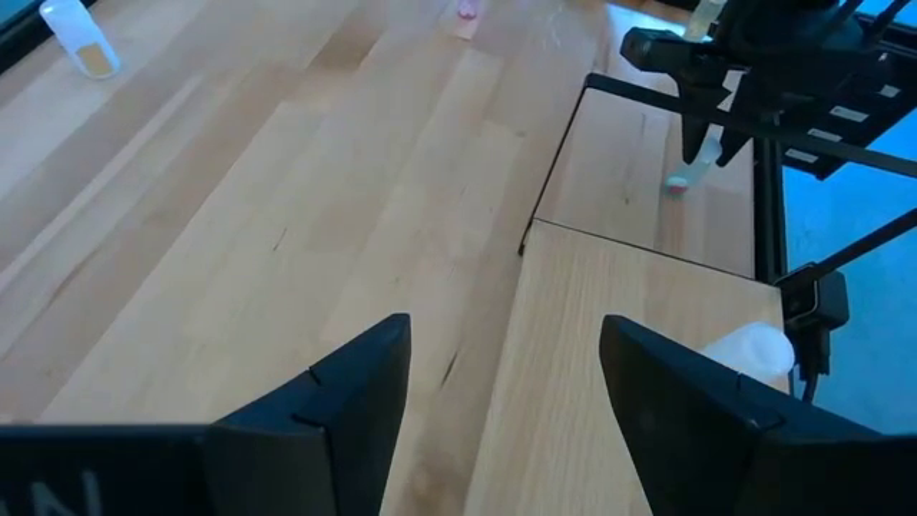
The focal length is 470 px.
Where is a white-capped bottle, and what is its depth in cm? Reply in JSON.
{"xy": [88, 37], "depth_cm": 41.1}
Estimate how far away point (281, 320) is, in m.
0.347
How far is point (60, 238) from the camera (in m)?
0.358
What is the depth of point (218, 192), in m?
0.394
